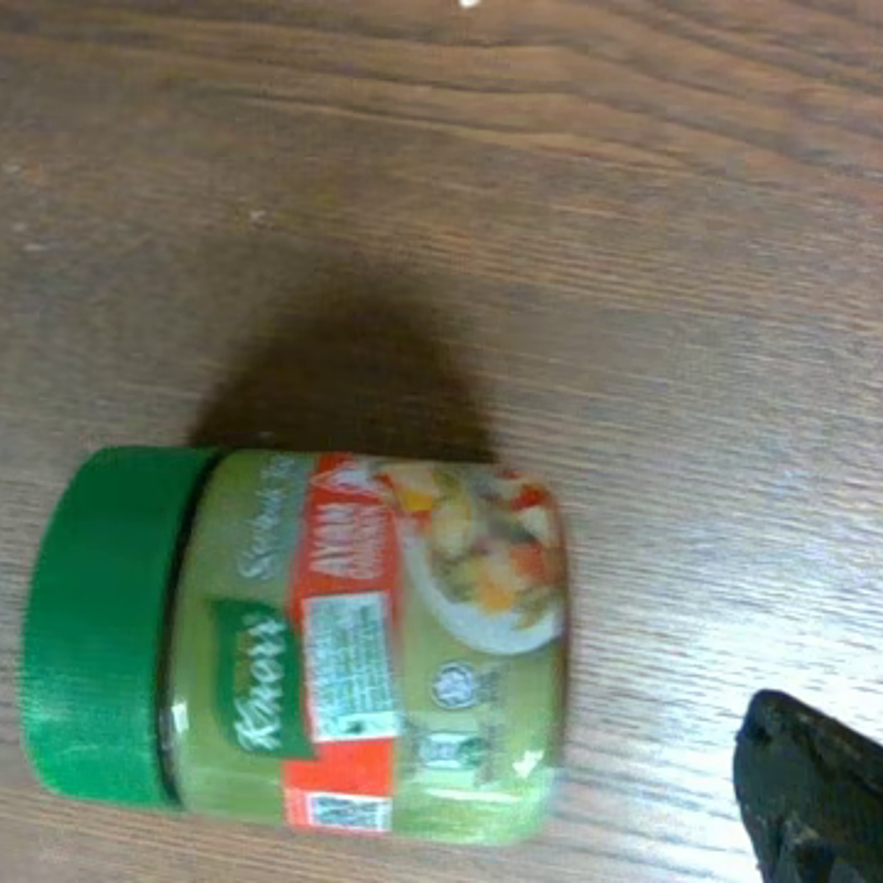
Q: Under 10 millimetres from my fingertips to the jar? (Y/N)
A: N
